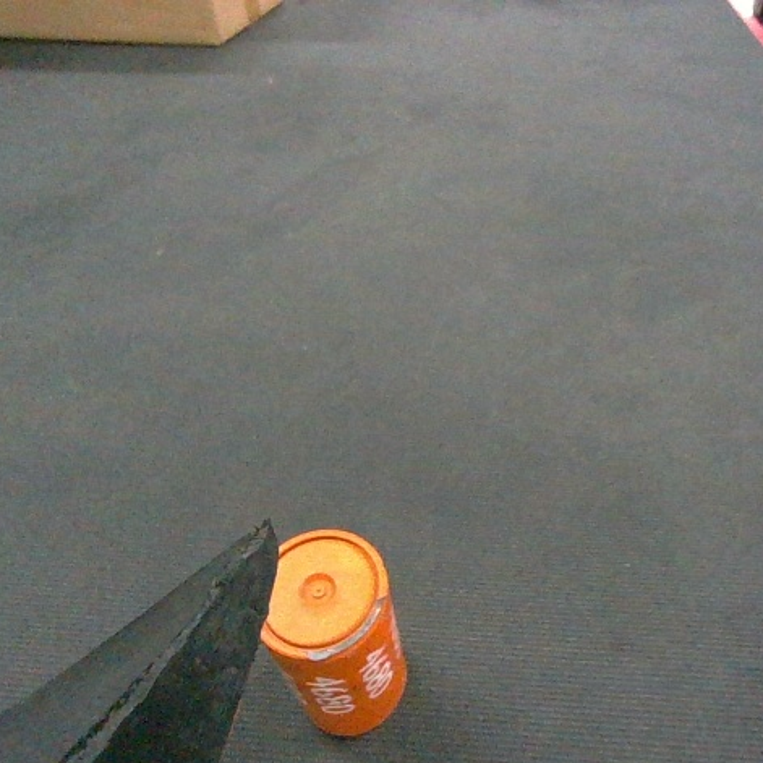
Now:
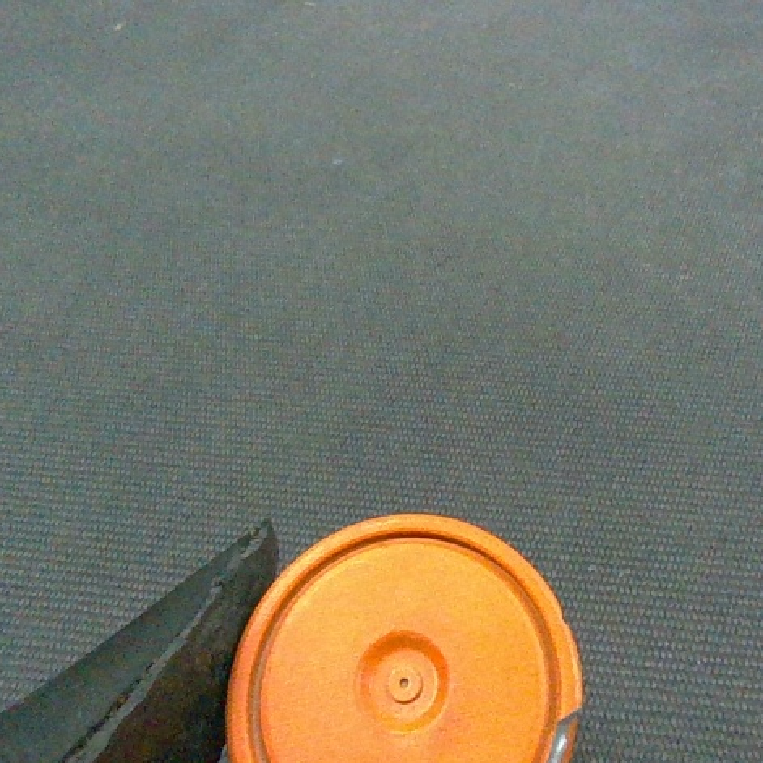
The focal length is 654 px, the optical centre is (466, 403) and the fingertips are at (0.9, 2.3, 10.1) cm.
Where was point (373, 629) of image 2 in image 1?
[305, 571]
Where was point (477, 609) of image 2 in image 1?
[348, 563]
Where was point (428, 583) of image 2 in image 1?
[329, 554]
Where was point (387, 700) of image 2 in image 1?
[311, 597]
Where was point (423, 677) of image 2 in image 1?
[326, 588]
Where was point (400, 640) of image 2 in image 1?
[317, 576]
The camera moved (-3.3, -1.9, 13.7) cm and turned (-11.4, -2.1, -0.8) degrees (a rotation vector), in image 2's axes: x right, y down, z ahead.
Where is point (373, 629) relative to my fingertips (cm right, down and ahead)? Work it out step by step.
In image 1: (305, 571)
Lens distortion: small
Corrected for the turn = (305, 571) rotated by (11.4, 2.1, 0.8) degrees = (333, 435)
Shift in y = 435 - 629 = -194 px
Pixels from centre = 435 - 403 = 32 px
Depth = (focal length × move down - pixels from centre × move ahead) / shift = (654 × (-1.9) - 32 × 13.7) / (-194) = (-1242.6 - 438.4) / (-194) = -1681 / (-194) = 8.7 cm
Right of the camera = (x - centre x) × depth / focal length = (373 - 466) × 8.7 / 654 = -1.2 cm
Down from the camera = (y - centre y) × depth / focal length = (629 - 403) × 8.7 / 654 = 3.0 cm
Offset = (right, down, depth) - fingertips = (-1.2, 3.0, 8.7) - (0.9, 2.3, 10.1) = (-2.1, 0.7, -1.4) cm
Between the fingers? maybe
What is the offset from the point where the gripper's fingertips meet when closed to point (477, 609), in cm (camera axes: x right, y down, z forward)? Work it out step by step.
In image 1: (348, 563)
Lens distortion: small
Corrected for the turn = (348, 563) rotated by (11.4, 2.1, 0.8) degrees = (374, 428)
Shift in y = 428 - 609 = -181 px
Pixels from centre = 428 - 403 = 25 px
Depth = (focal length × move down - pixels from centre × move ahead) / shift = (654 × (-1.9) - 25 × 13.7) / (-181) = (-1242.6 - 342.5) / (-181) = -1585.1 / (-181) = 8.8 cm
Right of the camera = (x - centre x) × depth / focal length = (477 - 466) × 8.8 / 654 = 0.1 cm
Down from the camera = (y - centre y) × depth / focal length = (609 - 403) × 8.8 / 654 = 2.8 cm
Offset = (right, down, depth) - fingertips = (0.1, 2.8, 8.8) - (0.9, 2.3, 10.1) = (-0.8, 0.5, -1.3) cm
Between the fingers? yes
